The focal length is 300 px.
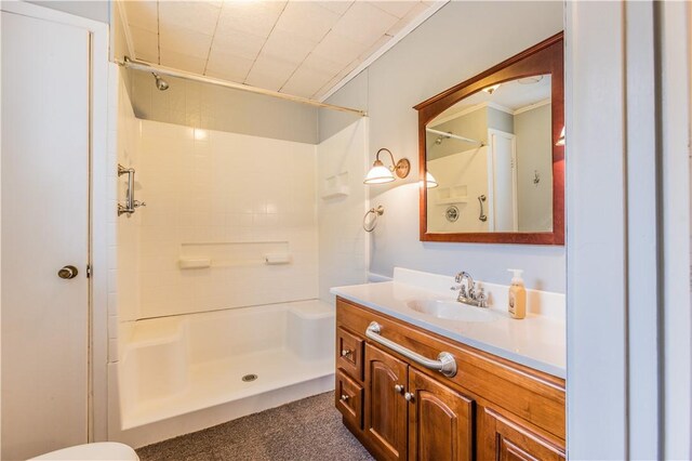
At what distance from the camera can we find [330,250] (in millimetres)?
2787

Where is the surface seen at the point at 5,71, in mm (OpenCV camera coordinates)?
(-1505, -701, 1311)

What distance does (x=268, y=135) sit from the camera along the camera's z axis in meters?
2.82

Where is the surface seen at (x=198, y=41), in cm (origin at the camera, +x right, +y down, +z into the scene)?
(-100, -127, 200)

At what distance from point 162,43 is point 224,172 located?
3.25 feet

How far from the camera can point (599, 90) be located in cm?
40

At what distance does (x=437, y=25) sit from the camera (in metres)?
1.66

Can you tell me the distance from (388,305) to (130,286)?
69.9 inches

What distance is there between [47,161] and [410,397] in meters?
1.92

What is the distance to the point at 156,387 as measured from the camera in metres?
1.87

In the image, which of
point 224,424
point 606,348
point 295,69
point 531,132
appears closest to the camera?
point 606,348

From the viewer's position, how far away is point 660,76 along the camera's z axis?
0.36 metres

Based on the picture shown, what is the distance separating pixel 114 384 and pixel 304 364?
4.03 feet

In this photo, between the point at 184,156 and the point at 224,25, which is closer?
the point at 224,25

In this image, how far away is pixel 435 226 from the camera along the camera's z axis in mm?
1673

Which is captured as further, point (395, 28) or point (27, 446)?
point (395, 28)

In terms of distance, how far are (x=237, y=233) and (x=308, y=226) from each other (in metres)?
0.69

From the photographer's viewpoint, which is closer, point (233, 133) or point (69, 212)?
point (69, 212)

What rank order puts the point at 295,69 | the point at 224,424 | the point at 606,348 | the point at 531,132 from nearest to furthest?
the point at 606,348 → the point at 531,132 → the point at 224,424 → the point at 295,69

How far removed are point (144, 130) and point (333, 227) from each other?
1707 mm

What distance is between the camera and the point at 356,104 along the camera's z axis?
7.87 ft

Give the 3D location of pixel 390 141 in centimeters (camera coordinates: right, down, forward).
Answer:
(31, -61, 203)

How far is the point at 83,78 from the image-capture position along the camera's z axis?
1438 mm
